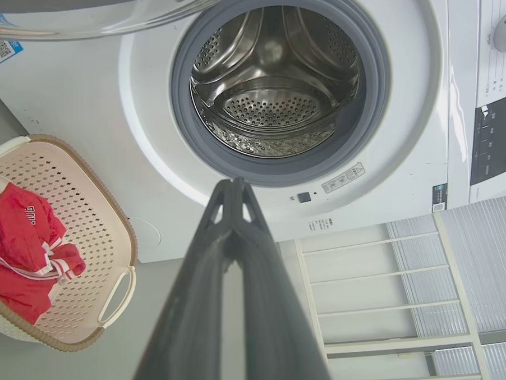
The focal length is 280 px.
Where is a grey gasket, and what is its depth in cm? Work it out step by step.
Position in the image: (182, 88)
Edge pixels: (185, 139), (375, 28)
Size in the image = √((375 − 185)² + (139 − 28)²) = 220 px
Physical size ≈ 34.6 cm
Distance from the camera = focal length × physical size ÷ size in the image = 280 × 34.6 ÷ 220 = 44.0 cm
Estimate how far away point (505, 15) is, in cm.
33.7
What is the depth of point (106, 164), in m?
0.545
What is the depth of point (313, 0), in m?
0.365
